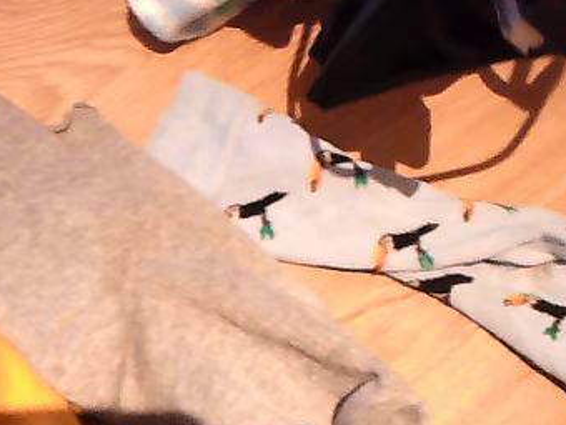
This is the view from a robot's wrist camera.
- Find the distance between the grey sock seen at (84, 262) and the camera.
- 25.9 cm
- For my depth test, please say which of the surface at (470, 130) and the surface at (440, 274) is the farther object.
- The surface at (470, 130)
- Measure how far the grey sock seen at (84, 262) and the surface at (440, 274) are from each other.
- 13.9 cm
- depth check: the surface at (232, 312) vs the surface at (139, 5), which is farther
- The surface at (139, 5)
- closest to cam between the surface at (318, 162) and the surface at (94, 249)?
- The surface at (94, 249)
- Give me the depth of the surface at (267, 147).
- 31.0 cm
